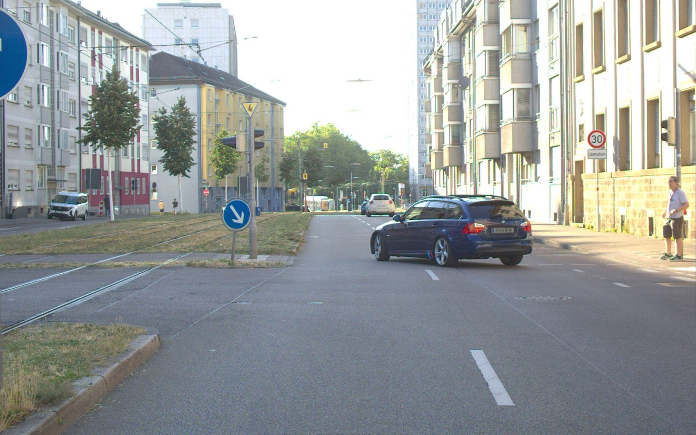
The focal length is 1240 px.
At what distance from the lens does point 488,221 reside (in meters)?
23.9

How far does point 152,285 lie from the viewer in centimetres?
1926

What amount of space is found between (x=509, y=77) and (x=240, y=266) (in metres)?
41.2

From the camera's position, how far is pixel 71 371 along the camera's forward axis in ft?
31.0

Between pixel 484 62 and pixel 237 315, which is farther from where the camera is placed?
pixel 484 62

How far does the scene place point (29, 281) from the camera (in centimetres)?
2024

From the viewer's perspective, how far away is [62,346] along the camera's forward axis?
1091 cm

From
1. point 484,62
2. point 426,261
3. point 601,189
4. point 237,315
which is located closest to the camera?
point 237,315

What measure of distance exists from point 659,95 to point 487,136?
31.5 meters

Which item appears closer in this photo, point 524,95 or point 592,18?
point 592,18

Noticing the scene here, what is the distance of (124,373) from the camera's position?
9.48 metres

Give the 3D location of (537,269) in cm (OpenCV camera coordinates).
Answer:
(370, 109, 2401)

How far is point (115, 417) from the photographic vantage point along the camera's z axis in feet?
26.9

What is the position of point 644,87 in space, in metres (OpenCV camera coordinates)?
(8.73, -3.63, 36.27)

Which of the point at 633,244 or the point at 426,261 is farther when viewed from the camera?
the point at 633,244

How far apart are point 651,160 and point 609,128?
149 inches

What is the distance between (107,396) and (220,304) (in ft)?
24.8

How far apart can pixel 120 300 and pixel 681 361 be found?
8.15m

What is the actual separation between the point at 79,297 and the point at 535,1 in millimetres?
39656

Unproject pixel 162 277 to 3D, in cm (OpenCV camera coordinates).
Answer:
(-308, 108, 2095)

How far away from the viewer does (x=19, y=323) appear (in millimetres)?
13636

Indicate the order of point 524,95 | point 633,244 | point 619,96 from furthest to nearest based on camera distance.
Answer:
point 524,95, point 619,96, point 633,244

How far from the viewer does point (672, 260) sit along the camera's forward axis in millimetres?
26360
